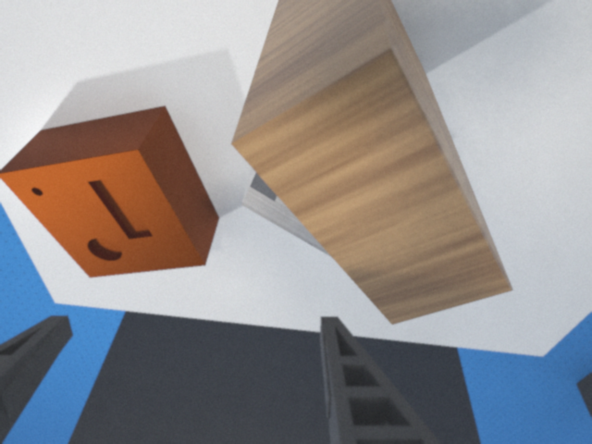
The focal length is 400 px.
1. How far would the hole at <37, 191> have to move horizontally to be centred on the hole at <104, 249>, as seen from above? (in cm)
8
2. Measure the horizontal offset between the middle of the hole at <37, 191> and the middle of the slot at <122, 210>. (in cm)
7
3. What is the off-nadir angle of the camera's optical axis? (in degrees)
44
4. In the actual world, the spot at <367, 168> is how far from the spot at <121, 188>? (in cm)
26
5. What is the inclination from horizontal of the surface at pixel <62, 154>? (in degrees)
90
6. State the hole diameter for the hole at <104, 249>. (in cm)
3
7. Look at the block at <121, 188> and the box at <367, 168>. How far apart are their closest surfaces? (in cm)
14
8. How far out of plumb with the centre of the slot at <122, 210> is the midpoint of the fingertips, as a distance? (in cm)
18
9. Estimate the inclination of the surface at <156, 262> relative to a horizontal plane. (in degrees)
0
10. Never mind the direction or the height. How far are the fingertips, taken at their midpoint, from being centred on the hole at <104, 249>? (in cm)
24
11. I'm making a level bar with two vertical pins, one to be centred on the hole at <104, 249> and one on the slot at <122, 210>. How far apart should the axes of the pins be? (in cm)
6
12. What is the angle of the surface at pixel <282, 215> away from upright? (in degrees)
24
